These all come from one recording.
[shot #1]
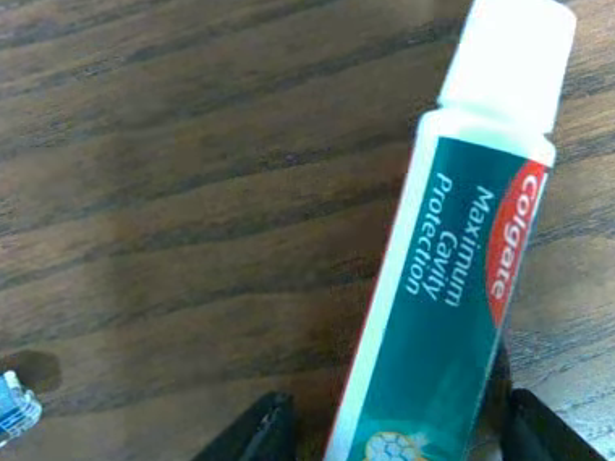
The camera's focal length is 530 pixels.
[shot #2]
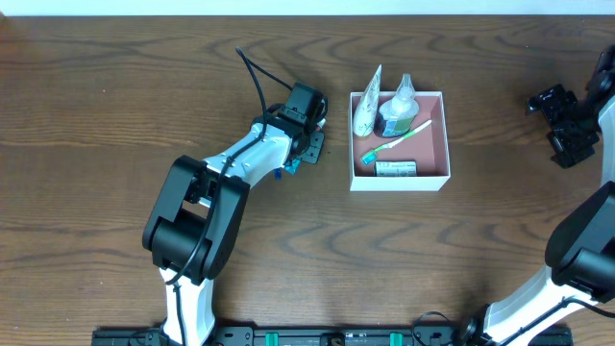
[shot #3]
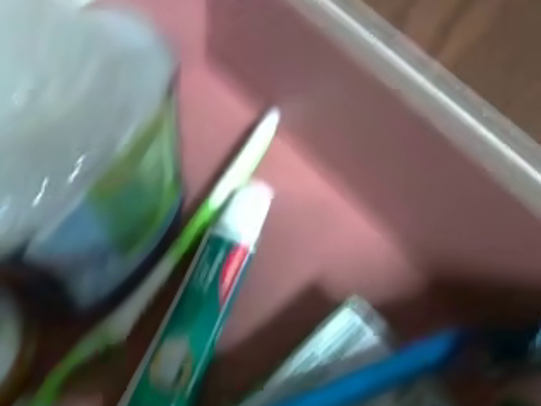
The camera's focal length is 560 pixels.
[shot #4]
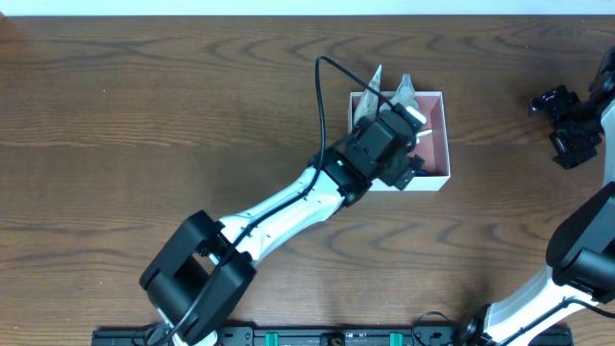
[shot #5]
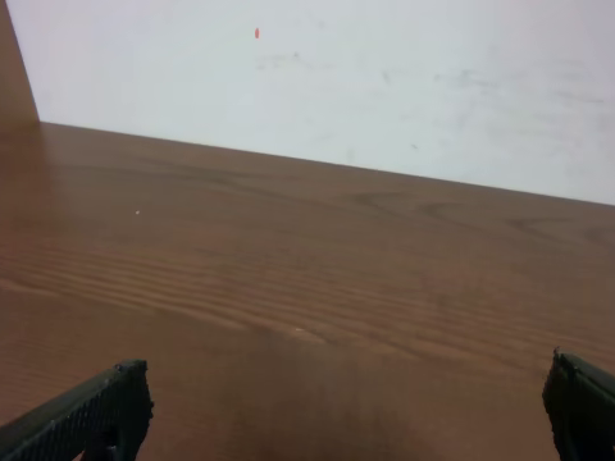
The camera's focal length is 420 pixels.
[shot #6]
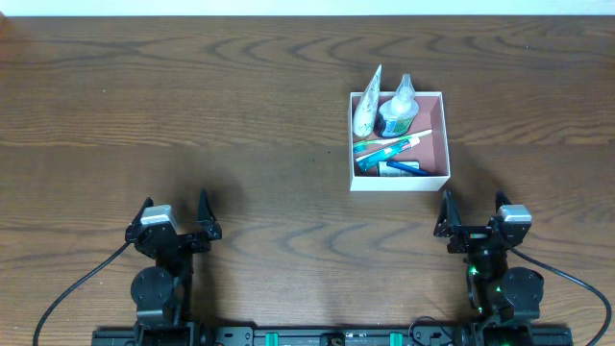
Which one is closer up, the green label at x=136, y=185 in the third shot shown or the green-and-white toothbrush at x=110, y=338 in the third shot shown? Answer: green label
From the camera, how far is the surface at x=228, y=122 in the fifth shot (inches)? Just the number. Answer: 24
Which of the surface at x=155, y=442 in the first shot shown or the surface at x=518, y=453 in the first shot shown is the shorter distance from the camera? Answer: surface at x=518, y=453 in the first shot shown
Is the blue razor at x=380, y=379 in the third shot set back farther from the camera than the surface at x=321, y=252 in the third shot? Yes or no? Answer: No
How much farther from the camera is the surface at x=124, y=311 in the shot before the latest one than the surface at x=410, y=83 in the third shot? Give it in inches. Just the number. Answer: 7
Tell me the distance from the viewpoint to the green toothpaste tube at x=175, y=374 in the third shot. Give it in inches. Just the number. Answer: 8
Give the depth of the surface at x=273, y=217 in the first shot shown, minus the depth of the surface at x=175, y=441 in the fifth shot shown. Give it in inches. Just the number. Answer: -6
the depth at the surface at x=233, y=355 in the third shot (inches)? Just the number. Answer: 9
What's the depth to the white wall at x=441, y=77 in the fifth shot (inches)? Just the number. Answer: 21
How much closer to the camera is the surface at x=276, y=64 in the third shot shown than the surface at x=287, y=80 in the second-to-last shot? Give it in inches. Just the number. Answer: 14
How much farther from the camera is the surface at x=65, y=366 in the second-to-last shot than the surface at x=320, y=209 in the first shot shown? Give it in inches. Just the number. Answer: 8
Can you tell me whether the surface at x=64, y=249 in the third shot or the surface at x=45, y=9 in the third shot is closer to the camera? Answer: surface at x=45, y=9 in the third shot
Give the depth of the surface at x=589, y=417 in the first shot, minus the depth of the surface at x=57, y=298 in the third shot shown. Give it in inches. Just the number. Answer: -4
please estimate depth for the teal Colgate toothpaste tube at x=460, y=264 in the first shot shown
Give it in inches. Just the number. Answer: 3
